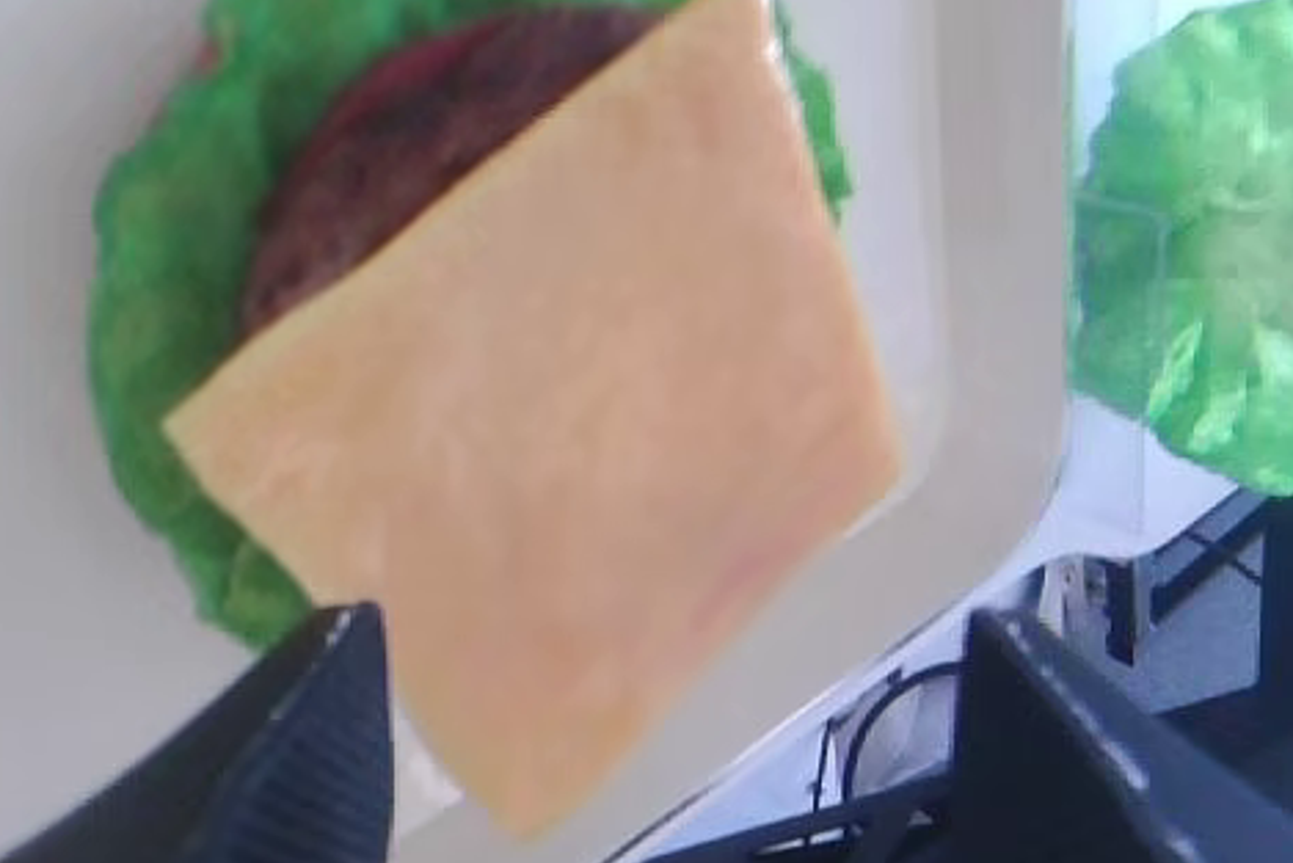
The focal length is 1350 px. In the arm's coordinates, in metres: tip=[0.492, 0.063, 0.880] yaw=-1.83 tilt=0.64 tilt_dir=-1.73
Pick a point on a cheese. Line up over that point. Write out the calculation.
Cheese: at (569, 398)
Spot straight below the gripper: (428, 492)
Gap right in the picture ≈ 0.020 m
Gap up in the picture ≈ 0.007 m
Picture right, in the arm's axes = (cos(yaw), sin(yaw)) = (cos(-1.83), sin(-1.83)) = (-0.256, -0.967)
Picture up, in the arm's axes = (-sin(yaw), cos(yaw)) = (0.967, -0.256)
Move = gap right × picture right + gap up × picture up = 0.020 × (-0.256, -0.967) + 0.007 × (0.967, -0.256) = (0.002, -0.021) m
Goal = tip + move = (0.492, 0.063) + (0.002, -0.021) = (0.494, 0.042) m
Distance to move = √(0.002² + (-0.021)²) = 0.021 m
Lined up before the move (within 0.02 m)? 0.021 ≥ 0.02, so no
